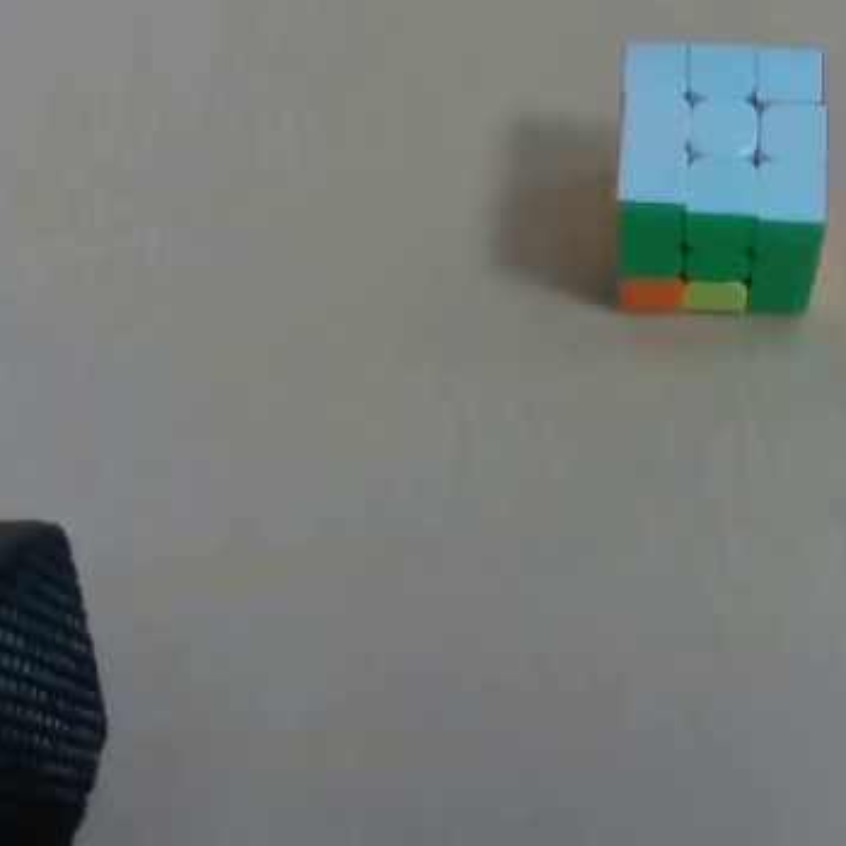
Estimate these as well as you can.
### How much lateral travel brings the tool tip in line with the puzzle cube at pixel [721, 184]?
16 mm right.

